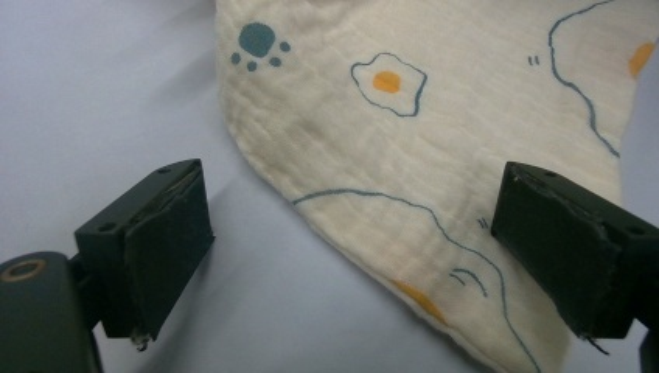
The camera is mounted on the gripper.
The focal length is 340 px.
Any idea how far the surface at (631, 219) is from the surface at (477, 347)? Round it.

roughly 0.05 meters

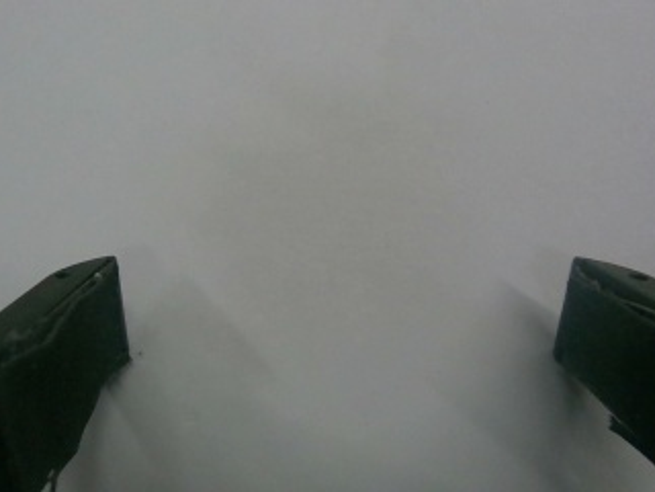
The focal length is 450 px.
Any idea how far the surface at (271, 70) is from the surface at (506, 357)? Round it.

roughly 0.11 meters

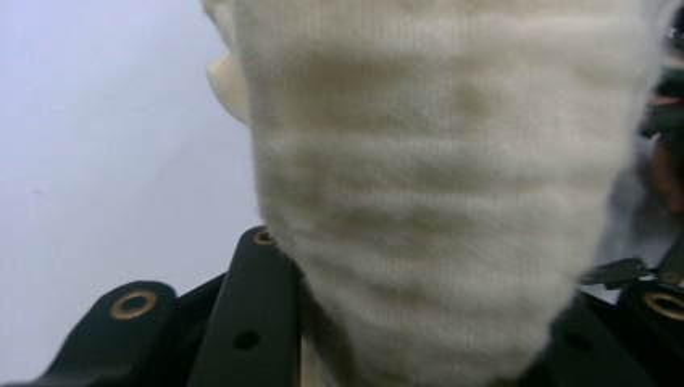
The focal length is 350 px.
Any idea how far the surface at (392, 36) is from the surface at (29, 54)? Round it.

roughly 0.28 meters

